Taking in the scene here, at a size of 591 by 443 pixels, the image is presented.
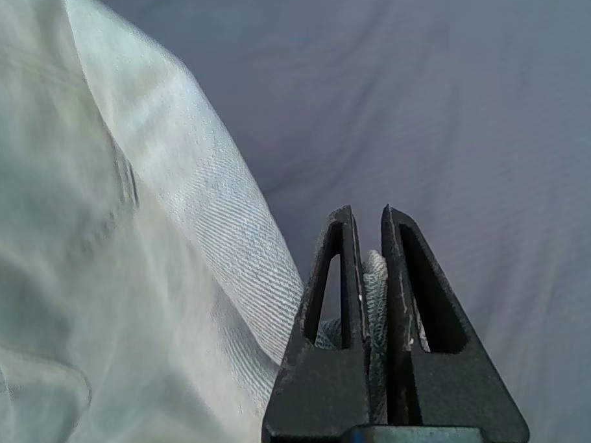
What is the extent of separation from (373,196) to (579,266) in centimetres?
16.8

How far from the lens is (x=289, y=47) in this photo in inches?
16.49

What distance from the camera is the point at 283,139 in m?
0.393

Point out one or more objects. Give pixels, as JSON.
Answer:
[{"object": "shorts", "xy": [111, 250]}]

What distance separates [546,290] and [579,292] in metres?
0.023

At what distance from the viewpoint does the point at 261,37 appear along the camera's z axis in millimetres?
431

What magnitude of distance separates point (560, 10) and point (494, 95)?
103mm

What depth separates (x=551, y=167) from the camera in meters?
0.314

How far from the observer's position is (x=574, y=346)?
27.6cm

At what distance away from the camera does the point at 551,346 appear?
0.922 feet

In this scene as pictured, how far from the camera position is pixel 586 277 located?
284mm

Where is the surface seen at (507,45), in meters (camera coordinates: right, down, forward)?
(0.190, -0.158, 0.353)

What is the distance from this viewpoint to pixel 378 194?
1.151ft

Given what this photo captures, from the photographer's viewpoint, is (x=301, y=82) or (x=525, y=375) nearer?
(x=525, y=375)

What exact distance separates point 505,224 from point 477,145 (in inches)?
2.84

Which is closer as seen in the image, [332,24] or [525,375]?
[525,375]

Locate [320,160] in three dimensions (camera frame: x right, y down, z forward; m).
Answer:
(0.023, -0.056, 0.376)
